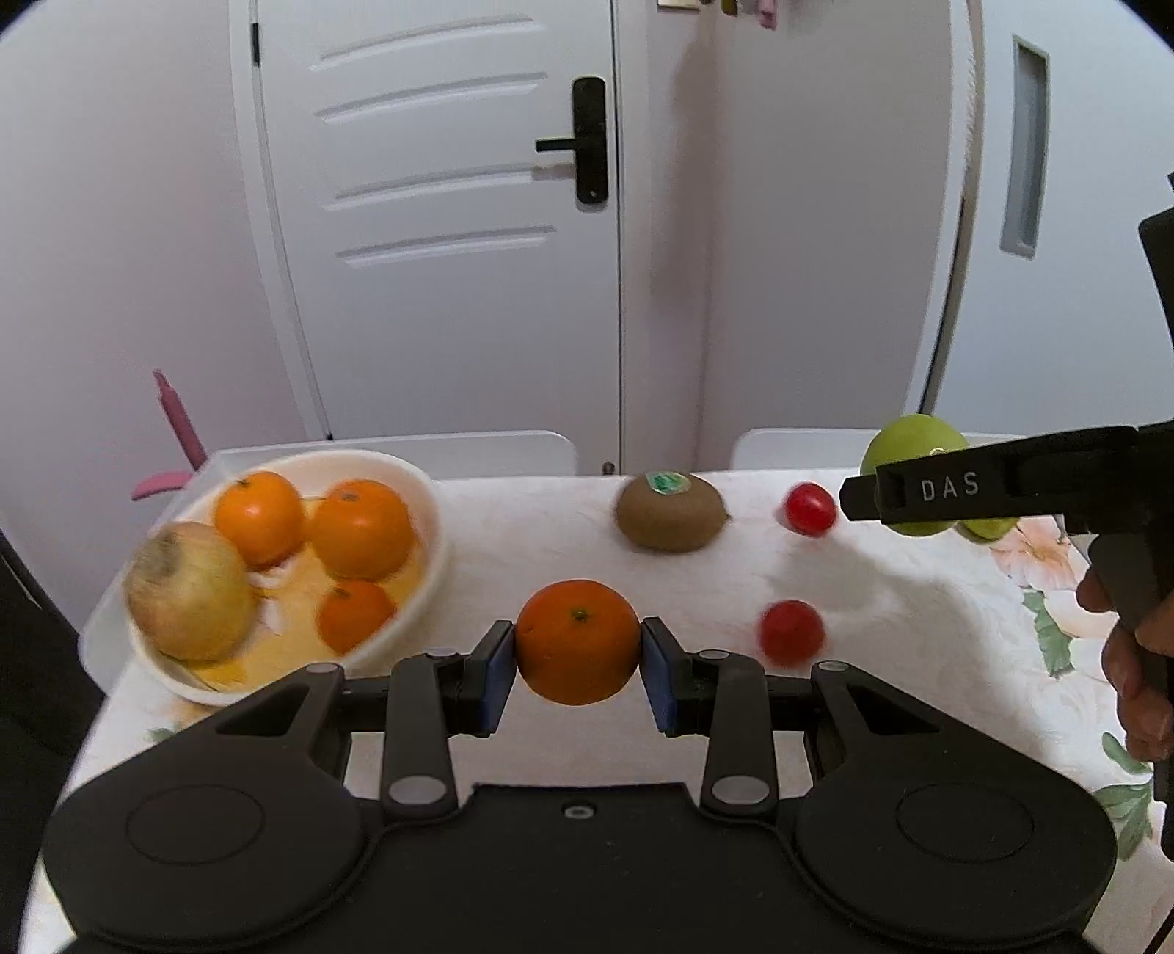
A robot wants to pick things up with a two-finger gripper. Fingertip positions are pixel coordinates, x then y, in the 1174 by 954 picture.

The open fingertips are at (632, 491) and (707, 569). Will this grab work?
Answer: Yes

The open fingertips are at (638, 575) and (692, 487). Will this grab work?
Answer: Yes

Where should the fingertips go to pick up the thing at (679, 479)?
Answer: [[599, 515], [742, 534]]

